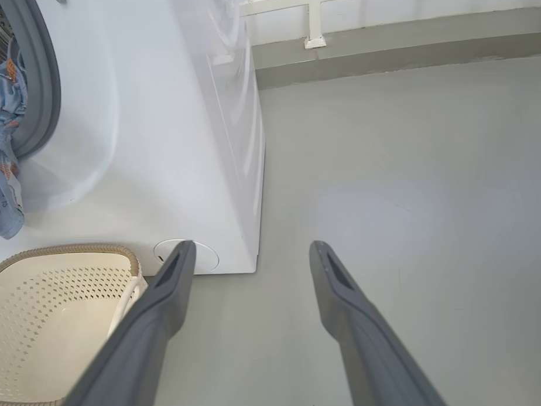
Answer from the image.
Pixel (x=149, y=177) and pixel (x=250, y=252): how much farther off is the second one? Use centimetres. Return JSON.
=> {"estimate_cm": 11.2}
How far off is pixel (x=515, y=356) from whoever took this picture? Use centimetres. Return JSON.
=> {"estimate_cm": 35.2}
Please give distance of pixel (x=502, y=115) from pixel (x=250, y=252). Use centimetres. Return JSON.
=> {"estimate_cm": 68.0}
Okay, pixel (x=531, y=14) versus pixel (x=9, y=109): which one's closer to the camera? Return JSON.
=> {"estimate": "pixel (x=9, y=109)"}
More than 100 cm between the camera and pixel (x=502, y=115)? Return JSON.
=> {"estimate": false}
